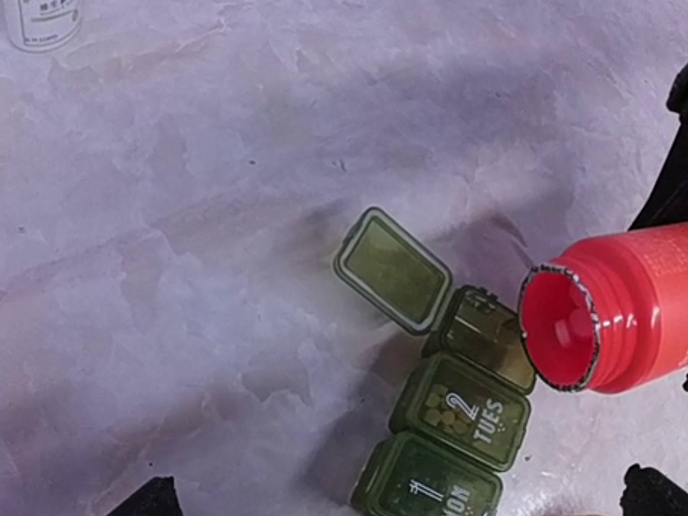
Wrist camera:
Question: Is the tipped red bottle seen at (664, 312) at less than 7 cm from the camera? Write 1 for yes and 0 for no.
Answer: 0

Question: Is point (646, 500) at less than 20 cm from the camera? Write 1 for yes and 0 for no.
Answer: 1

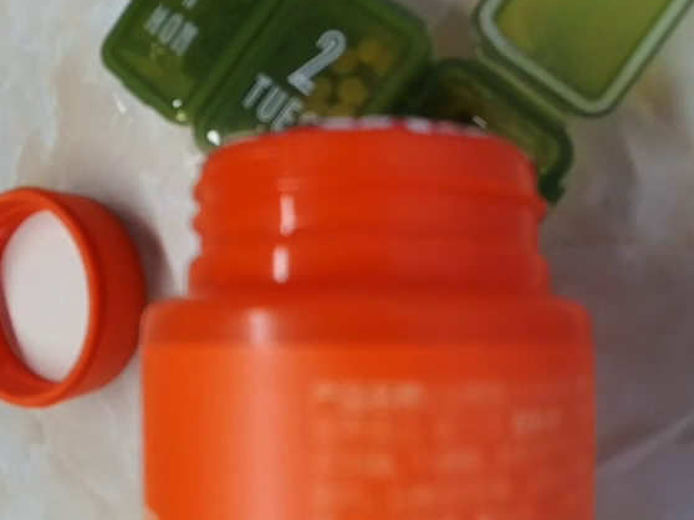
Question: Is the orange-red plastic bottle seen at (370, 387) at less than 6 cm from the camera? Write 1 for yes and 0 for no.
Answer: 1

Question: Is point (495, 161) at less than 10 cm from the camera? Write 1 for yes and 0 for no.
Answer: 1

